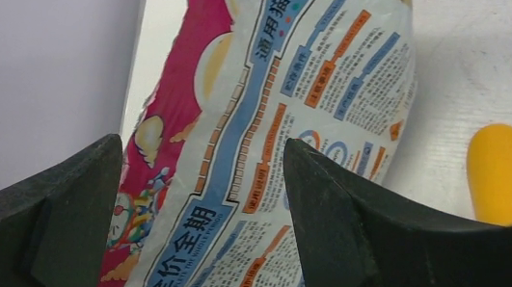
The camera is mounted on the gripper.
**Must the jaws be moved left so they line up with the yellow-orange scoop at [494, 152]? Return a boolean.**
false

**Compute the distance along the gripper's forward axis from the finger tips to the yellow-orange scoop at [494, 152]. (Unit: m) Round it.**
0.09 meters

